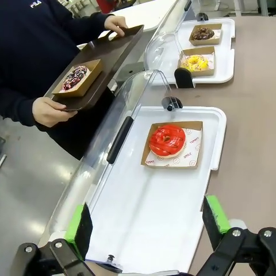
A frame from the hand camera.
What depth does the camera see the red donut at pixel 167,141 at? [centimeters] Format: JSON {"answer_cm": 51.1}
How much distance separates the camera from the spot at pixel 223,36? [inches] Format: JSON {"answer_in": 29.0}
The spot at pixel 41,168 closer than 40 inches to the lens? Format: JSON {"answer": false}
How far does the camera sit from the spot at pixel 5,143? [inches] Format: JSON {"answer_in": 112.1}
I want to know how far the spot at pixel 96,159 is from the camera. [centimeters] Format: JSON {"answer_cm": 36.8}
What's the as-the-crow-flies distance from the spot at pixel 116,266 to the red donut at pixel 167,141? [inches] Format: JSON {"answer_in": 12.5}
